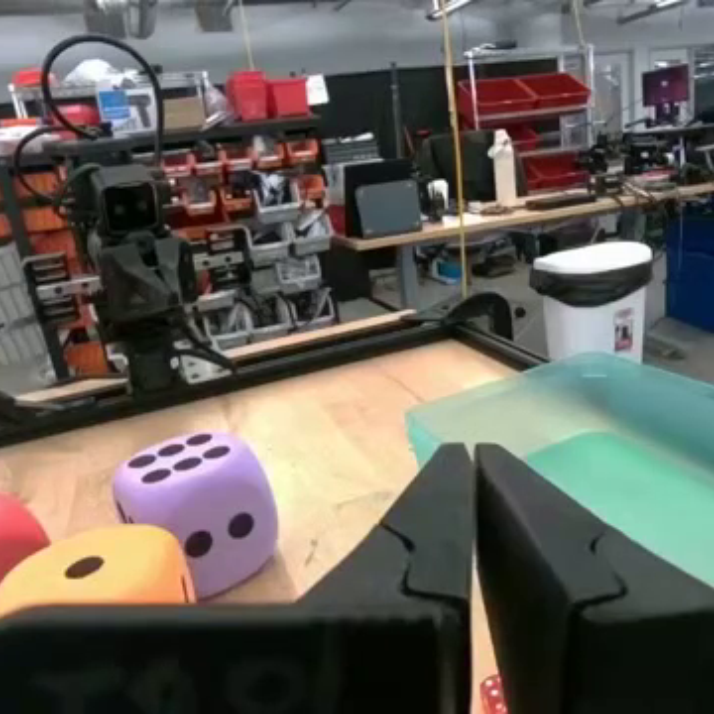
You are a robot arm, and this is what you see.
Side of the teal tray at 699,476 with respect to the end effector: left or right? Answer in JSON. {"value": "right"}
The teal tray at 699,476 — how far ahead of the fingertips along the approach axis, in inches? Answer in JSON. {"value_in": 11.6}
